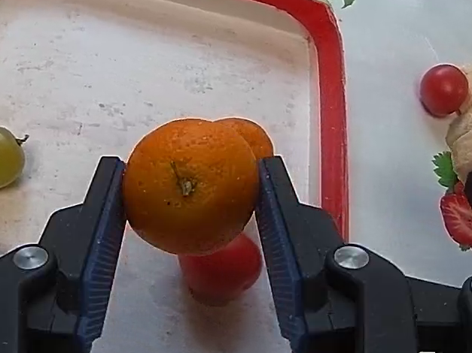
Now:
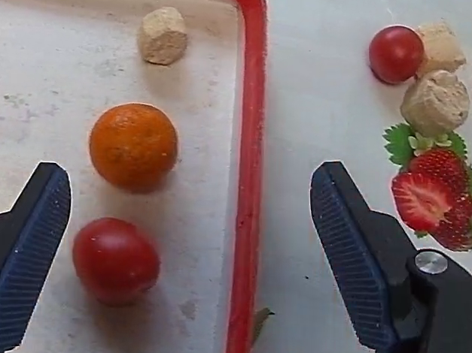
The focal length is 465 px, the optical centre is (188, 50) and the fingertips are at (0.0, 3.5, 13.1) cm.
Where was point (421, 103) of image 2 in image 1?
[469, 134]
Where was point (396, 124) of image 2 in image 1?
[442, 151]
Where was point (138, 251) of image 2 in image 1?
[234, 255]
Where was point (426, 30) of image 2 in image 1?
[469, 69]
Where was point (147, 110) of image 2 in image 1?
[234, 126]
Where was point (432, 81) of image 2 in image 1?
out of view
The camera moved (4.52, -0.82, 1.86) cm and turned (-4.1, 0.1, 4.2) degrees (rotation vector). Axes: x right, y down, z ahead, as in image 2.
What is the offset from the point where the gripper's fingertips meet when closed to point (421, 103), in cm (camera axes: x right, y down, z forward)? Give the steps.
In image 1: (469, 134)
Lens distortion: too large to triangulate
Depth ≈ 22.2 cm
Right of the camera ≈ 12.3 cm
Down from the camera ≈ 2.8 cm
Offset = (right, down, depth) - fingertips = (12.3, 2.8, 22.2) - (0.0, 3.5, 13.1) = (12.3, -0.7, 9.1) cm
Would closing now pinch that exact spot? no
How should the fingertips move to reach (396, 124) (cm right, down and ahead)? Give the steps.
In image 1: (442, 151)
Lens distortion: too large to triangulate
Depth ≈ 23.7 cm
Right of the camera ≈ 11.5 cm
Down from the camera ≈ 4.1 cm
Offset = (right, down, depth) - fingertips = (11.5, 4.1, 23.7) - (0.0, 3.5, 13.1) = (11.5, 0.6, 10.6) cm
Would closing now pinch that exact spot? no
